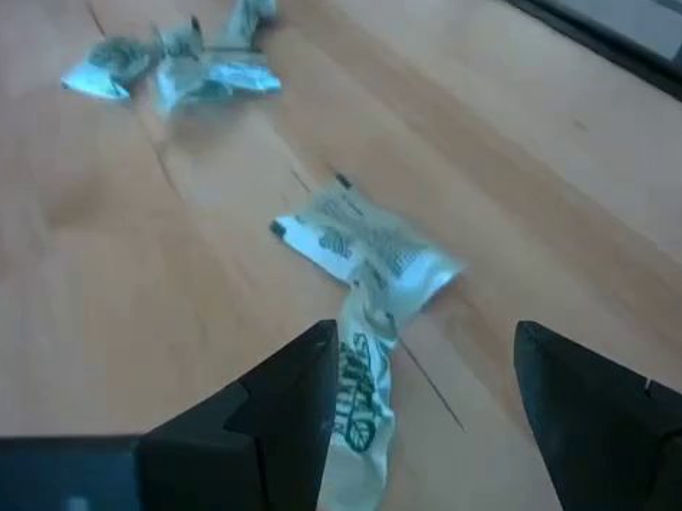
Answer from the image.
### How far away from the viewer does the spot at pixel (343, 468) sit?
0.111 m

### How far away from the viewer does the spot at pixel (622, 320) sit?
0.125 m

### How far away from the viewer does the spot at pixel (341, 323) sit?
0.134 m

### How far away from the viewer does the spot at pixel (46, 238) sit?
0.174 m

